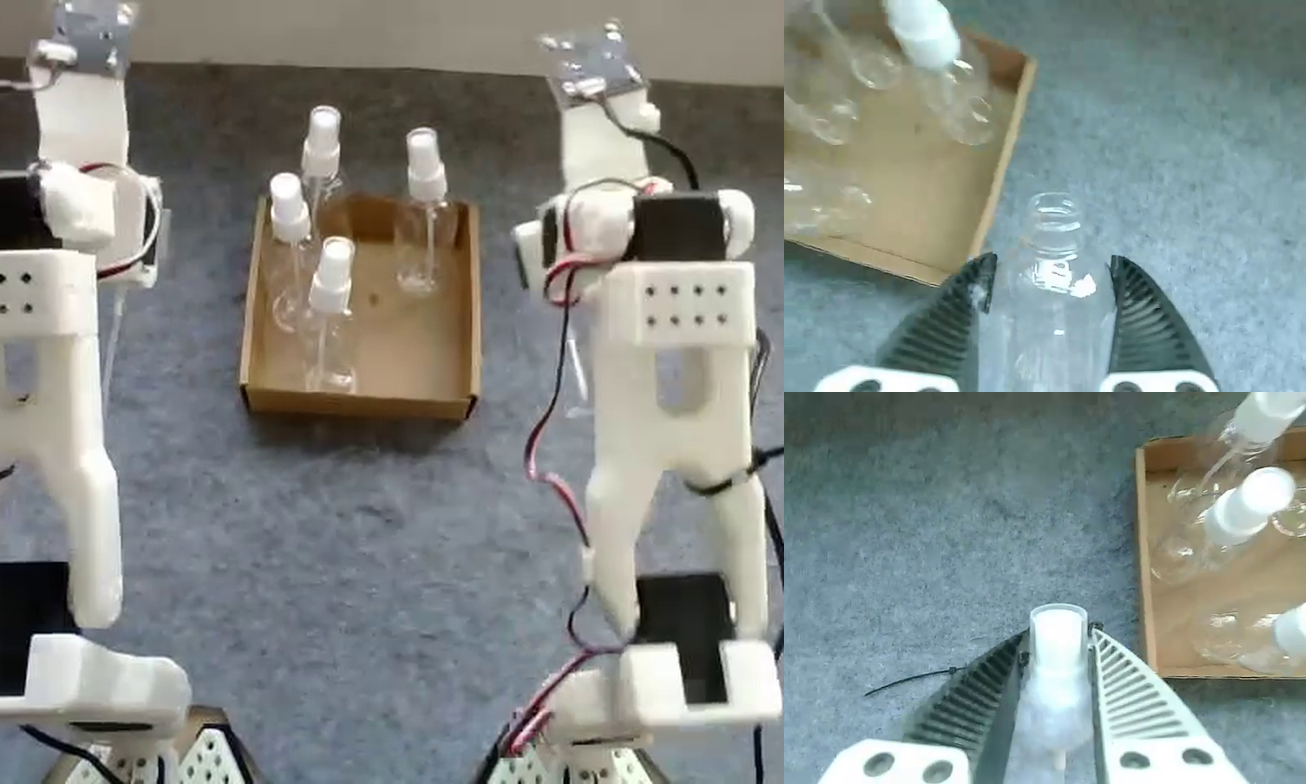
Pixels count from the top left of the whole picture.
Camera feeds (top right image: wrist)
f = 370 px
### Estimate depth: point <953, 372>.
8.0 centimetres

### Taking depth into account, what's the distance between point <1273, 306> and point <1286, 346>?
3.2 centimetres

### Could you estimate how much farther point <1141, 149> is from the camera than point <905, 326>?
19.1 centimetres

### What is the Euclidean distance between point <905, 326> and point <953, 372>?
1.7 centimetres

### For the log: distance between point <1141, 149> and point <799, 153>?
24.0 centimetres

